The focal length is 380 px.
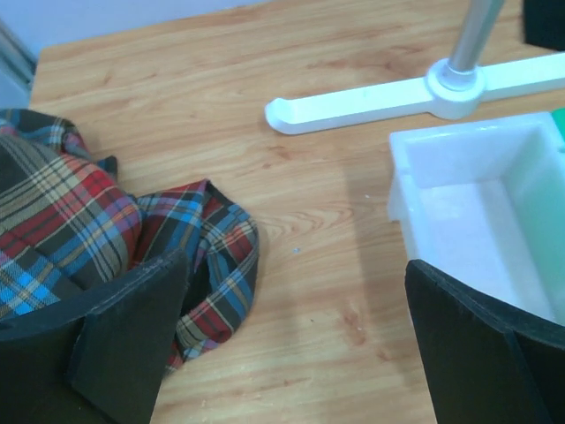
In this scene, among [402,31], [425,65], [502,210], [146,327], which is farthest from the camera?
[402,31]

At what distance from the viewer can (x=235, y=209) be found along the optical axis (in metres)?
0.332

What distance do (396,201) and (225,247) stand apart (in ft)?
0.482

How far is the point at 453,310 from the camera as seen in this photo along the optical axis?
0.330 ft

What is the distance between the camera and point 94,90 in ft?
1.515

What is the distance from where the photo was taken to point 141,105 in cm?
44.0

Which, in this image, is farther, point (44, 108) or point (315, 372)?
point (44, 108)

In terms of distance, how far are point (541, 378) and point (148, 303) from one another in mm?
100

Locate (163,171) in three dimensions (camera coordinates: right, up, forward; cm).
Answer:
(-12.1, 4.1, 39.5)

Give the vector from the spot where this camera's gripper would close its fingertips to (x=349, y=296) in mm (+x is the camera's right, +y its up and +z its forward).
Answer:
(50, -49, 163)

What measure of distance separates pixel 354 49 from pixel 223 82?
155 mm

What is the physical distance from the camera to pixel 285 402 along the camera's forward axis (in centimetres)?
28.3

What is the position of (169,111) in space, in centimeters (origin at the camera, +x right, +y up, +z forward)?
(-12.5, 11.1, 43.0)

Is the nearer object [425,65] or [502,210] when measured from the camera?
[502,210]

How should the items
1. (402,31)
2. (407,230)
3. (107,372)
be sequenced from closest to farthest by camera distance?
(107,372) → (407,230) → (402,31)

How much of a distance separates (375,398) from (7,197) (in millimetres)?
293

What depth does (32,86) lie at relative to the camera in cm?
51.5

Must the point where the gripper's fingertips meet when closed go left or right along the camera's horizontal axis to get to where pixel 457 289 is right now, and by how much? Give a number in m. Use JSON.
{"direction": "right", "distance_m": 0.045}

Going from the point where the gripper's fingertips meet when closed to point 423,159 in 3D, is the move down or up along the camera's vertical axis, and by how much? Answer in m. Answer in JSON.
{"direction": "up", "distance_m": 0.062}

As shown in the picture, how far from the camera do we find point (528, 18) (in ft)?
1.344

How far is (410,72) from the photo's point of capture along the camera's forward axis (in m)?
0.408

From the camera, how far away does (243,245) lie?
31.4cm

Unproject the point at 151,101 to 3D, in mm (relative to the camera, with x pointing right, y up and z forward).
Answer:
(-150, 126, 441)

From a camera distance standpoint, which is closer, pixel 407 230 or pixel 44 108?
pixel 407 230

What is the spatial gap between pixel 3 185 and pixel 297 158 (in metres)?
0.237

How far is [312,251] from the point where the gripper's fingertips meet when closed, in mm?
187

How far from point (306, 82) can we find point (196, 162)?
0.151 meters
